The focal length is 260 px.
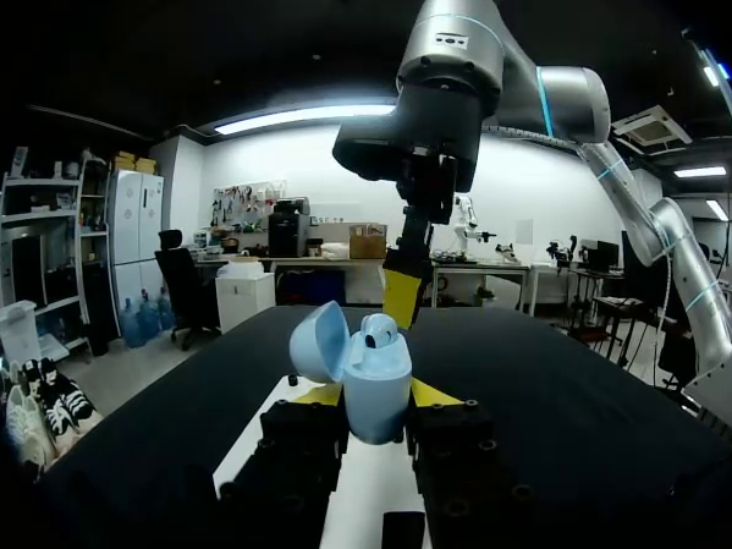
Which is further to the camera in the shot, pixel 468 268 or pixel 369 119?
pixel 468 268

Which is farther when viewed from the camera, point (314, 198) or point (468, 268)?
point (314, 198)

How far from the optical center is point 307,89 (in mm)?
2428

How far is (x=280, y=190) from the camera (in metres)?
3.052

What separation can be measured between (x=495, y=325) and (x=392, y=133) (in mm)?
474

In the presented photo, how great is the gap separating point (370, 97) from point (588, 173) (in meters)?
3.311

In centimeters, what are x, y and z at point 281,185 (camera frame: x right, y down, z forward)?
(-108.6, -114.1, 304.5)

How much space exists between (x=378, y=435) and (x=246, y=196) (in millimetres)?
3614

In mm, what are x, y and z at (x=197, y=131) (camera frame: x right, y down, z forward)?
(-2477, -2082, 2724)

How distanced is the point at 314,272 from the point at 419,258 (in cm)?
269.8

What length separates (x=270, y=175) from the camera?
305.6cm

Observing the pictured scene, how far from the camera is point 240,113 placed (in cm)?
250.3

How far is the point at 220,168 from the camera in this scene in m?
3.125

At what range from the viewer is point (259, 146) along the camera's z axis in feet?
9.959

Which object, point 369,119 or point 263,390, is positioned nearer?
point 369,119

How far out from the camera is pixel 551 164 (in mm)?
2648

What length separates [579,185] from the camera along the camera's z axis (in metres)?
2.608

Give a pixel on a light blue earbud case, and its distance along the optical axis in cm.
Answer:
(373, 390), 8.4 cm
